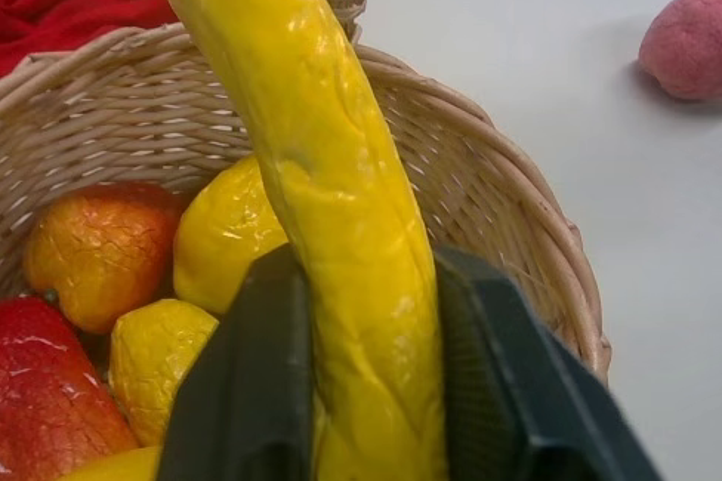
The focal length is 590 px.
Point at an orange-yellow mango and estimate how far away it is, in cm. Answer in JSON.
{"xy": [105, 250], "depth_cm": 20.8}
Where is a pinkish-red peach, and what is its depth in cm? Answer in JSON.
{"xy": [710, 39], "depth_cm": 28.2}
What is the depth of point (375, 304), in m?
0.075
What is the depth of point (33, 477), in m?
0.161
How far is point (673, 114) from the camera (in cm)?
30.4
